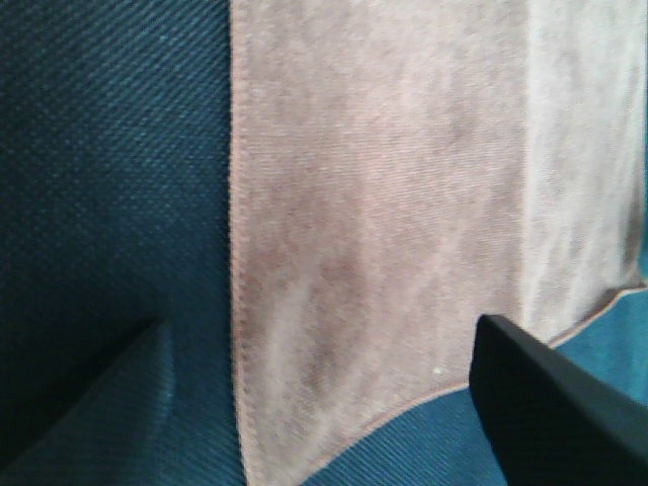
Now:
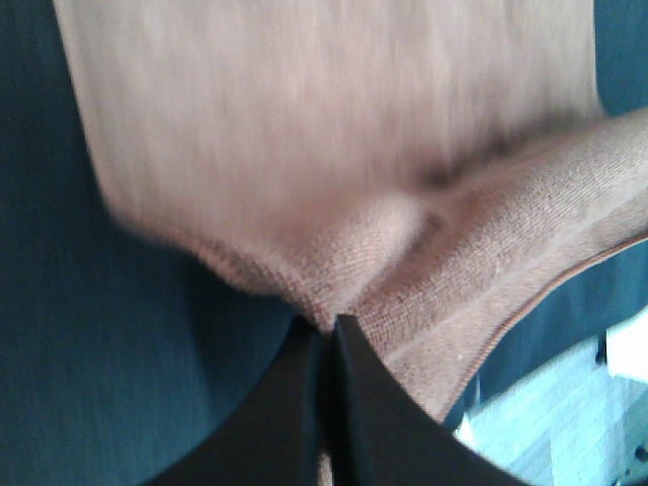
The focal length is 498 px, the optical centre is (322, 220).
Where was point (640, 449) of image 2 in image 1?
out of view
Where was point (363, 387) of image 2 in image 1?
on the gripper
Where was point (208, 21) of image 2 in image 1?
[341, 46]
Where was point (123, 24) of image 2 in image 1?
[260, 29]
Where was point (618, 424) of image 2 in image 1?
out of view
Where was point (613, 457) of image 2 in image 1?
out of view
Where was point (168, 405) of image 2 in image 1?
out of view
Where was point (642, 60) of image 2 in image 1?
out of view
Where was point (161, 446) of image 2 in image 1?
out of view
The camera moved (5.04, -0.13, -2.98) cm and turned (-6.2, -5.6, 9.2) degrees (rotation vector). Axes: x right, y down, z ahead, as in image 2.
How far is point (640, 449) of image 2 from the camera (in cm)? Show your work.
Match in image 1: out of view, so can't triangulate
Depth ≈ 252.5 cm
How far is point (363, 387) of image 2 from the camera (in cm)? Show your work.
Match in image 1: it moves with the camera, so can't triangulate
Depth ≈ 8.4 cm
